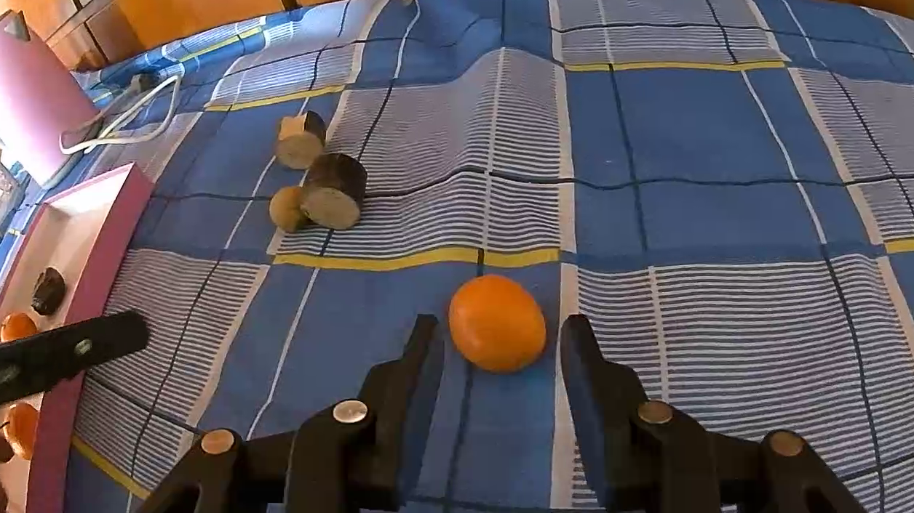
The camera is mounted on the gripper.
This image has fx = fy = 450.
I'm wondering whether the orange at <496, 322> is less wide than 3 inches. Yes
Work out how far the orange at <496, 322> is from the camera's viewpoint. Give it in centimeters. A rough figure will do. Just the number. 16
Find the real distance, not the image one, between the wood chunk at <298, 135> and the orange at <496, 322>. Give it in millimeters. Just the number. 185
